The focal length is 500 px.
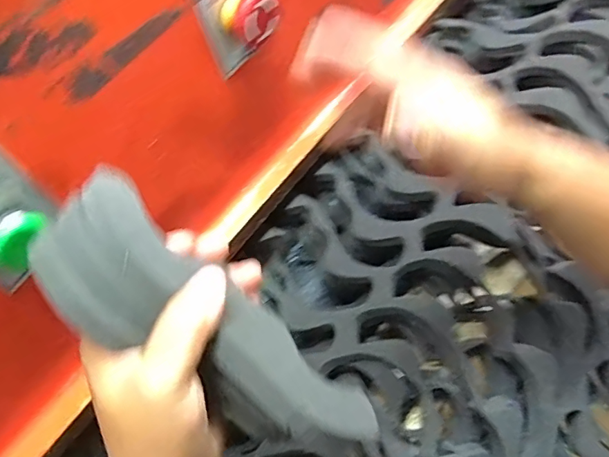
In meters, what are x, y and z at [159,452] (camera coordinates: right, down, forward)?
(-0.068, 0.104, 0.231)

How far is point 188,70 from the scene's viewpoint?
1.178ft

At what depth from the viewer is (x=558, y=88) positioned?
50.7 centimetres

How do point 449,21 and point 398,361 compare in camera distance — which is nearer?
point 398,361

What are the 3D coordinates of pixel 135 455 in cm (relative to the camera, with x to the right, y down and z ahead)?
(-8.0, 10.7, 23.5)

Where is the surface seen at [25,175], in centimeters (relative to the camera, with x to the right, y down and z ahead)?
(-16.4, -3.1, 28.9)

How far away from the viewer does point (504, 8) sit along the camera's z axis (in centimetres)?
62.1

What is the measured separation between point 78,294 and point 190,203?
8.53 inches

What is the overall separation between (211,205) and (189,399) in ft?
0.798

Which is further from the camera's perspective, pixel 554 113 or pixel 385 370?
pixel 554 113

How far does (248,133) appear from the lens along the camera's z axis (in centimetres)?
43.2

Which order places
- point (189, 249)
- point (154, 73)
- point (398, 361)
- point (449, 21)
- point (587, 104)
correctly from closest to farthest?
point (189, 249) → point (154, 73) → point (398, 361) → point (587, 104) → point (449, 21)

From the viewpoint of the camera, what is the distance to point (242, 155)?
0.442m

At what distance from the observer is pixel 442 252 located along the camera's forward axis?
17.56 inches

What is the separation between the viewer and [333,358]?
430 millimetres

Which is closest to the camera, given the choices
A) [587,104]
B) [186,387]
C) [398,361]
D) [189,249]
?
[186,387]

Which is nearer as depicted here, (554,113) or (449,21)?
(554,113)

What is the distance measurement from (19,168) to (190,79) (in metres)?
0.138

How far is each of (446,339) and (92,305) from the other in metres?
0.287

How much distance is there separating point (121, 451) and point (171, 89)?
240mm

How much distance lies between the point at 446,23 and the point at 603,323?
0.357 metres

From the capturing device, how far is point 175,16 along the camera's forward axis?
324 mm

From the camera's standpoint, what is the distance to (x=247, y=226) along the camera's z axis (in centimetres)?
47.4
